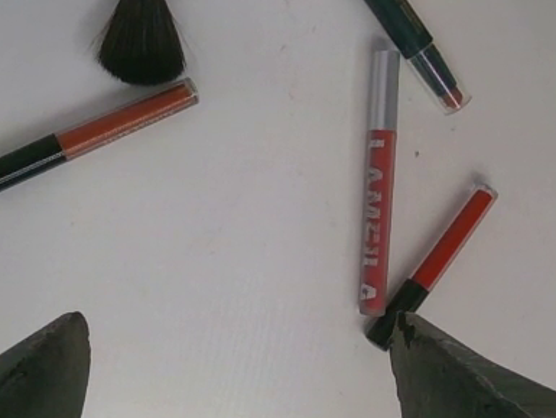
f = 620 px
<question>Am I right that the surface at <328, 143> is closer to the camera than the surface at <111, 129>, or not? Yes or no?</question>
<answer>no</answer>
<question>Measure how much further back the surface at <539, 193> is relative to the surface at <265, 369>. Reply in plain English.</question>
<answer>The distance from the camera to the surface at <539, 193> minus the distance to the surface at <265, 369> comes out to 5.1 centimeters.</answer>
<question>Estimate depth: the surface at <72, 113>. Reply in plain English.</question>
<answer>The estimated depth of the surface at <72, 113> from the camera is 27.8 centimeters.</answer>
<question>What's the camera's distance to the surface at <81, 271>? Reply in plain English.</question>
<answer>The distance between the camera and the surface at <81, 271> comes out to 27.9 centimeters.</answer>
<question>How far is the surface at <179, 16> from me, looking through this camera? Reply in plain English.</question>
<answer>The surface at <179, 16> has a depth from the camera of 29.3 centimeters.</answer>
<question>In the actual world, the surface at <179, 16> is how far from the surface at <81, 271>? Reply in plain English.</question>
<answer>Going straight from the surface at <179, 16> to the surface at <81, 271> covers 12.7 centimeters.</answer>
